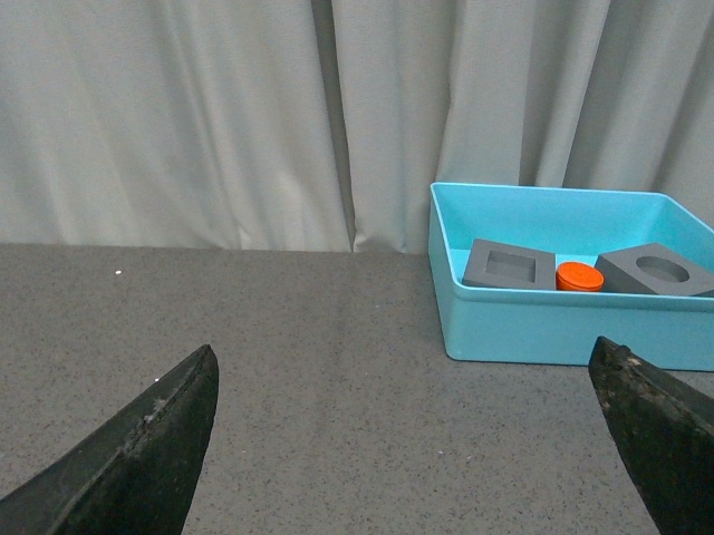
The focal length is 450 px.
<question>Looking down the gripper's axis, how far ahead of the tips is the box seen at column 489, row 323? Report lengths in cm.</question>
<answer>Approximately 26.9 cm.</answer>
<question>Which side would I find the box seen at column 489, row 323 on relative to my fingers, left or right?</question>
<answer>Looks like right.</answer>
